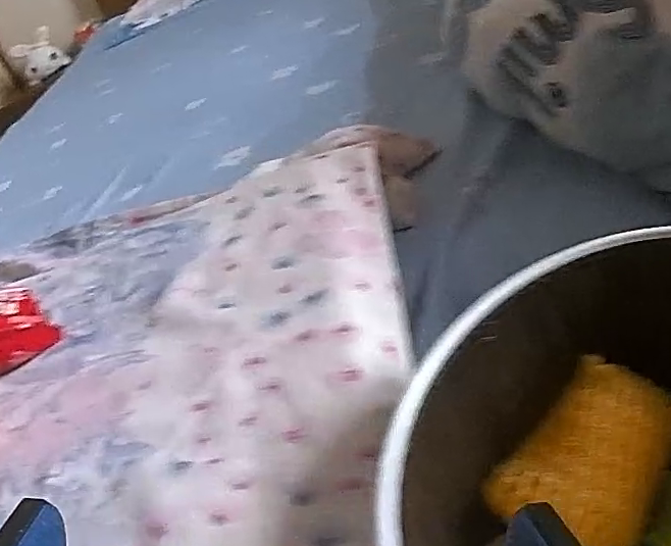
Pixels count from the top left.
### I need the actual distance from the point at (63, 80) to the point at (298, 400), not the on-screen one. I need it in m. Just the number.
1.758

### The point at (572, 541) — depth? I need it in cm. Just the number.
9.2

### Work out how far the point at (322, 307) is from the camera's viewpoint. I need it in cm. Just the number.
29.6

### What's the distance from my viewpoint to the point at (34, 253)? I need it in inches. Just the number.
27.1

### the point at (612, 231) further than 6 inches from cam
Yes.

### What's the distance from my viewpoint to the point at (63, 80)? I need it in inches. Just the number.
66.6

